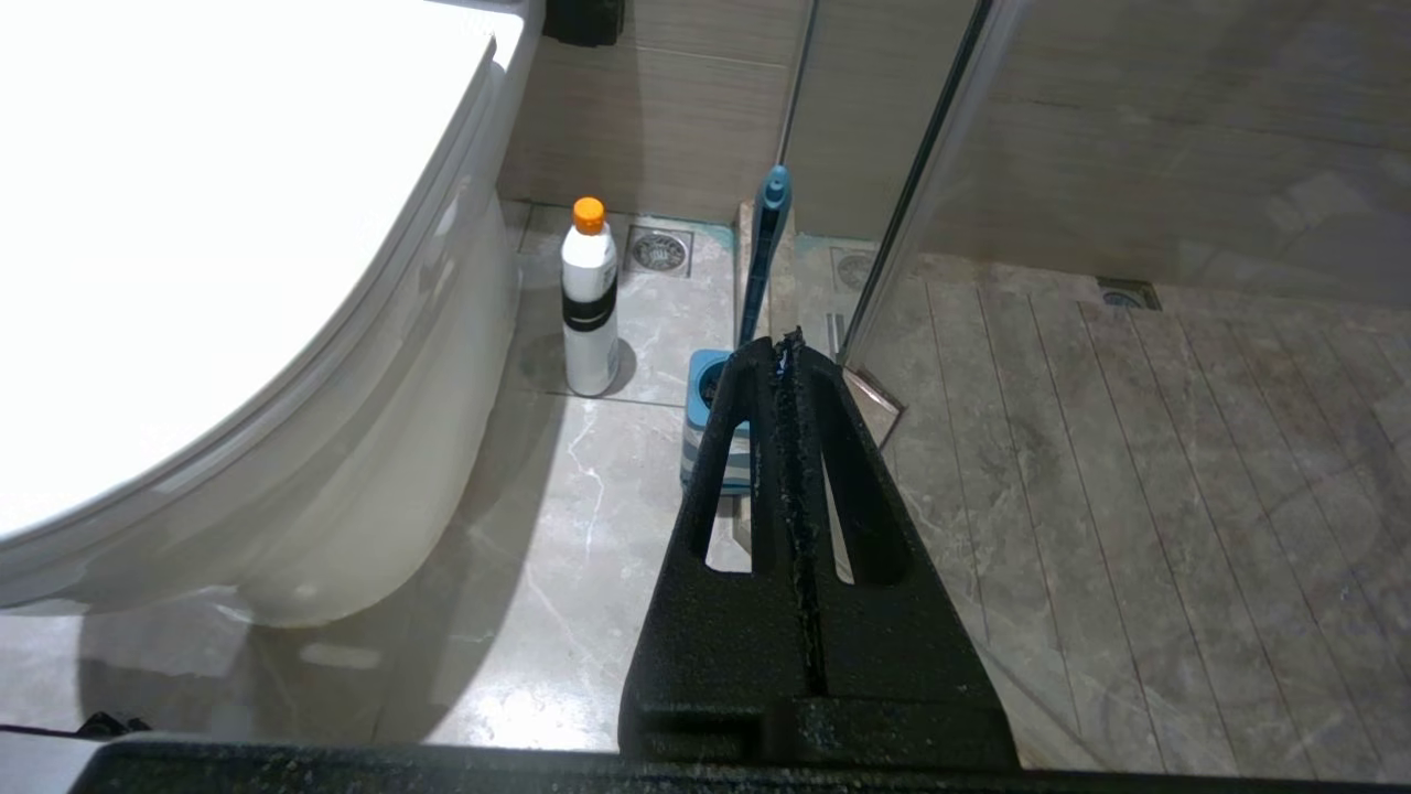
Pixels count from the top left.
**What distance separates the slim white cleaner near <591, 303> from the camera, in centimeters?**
Roughly 79 centimeters.

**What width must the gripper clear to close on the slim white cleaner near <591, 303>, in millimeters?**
62 millimeters or so.

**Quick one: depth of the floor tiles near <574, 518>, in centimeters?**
Roughly 81 centimeters.

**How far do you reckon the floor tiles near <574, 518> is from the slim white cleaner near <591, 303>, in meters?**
0.24 meters or so.

